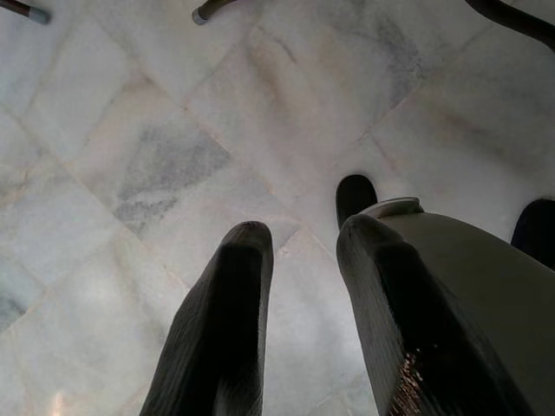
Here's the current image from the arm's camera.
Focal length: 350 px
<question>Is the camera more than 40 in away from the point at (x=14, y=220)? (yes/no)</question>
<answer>No.</answer>
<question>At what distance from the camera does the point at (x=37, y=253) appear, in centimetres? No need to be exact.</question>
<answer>74 cm.</answer>
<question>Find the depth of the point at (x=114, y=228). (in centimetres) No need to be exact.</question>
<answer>71 cm.</answer>
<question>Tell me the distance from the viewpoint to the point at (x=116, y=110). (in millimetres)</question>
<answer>687 mm.</answer>
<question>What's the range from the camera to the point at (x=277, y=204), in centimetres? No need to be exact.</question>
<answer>65 cm.</answer>
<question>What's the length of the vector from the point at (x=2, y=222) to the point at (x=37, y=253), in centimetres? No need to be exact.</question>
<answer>10 cm.</answer>
